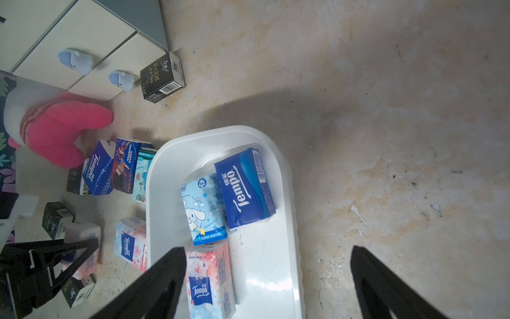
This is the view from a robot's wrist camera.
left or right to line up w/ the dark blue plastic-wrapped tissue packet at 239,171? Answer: Left
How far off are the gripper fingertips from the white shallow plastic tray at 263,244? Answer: 0.127 m
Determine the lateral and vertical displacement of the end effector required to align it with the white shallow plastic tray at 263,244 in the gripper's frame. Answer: Right 0.002 m; down 0.095 m
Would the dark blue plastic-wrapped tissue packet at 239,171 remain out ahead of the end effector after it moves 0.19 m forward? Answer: No
